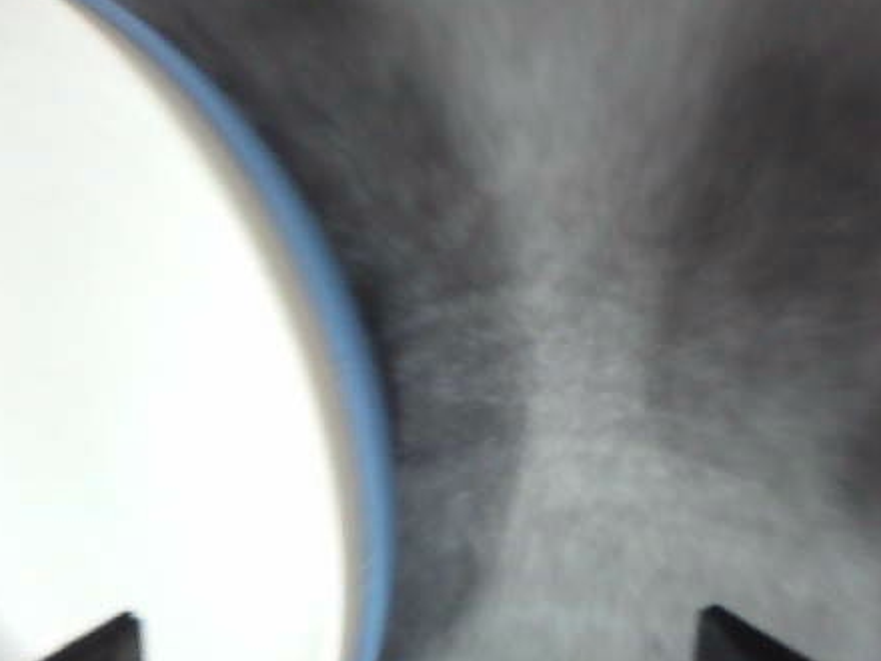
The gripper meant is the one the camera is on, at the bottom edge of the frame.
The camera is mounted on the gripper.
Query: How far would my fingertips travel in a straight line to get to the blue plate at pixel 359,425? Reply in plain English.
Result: The gap from the gripper tips to the blue plate at pixel 359,425 is around 4 centimetres.
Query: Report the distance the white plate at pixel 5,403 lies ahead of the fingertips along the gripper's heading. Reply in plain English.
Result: For the fingertips to be even with the white plate at pixel 5,403, the arm must advance 12 centimetres.
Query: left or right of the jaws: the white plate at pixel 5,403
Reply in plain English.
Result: Relative to the end effector, the white plate at pixel 5,403 falls on the left.
